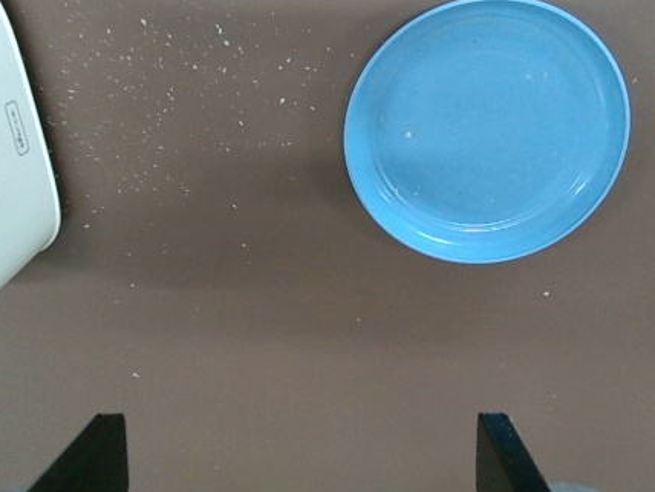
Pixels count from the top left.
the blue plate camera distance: 43.1cm
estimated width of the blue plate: 19.6cm
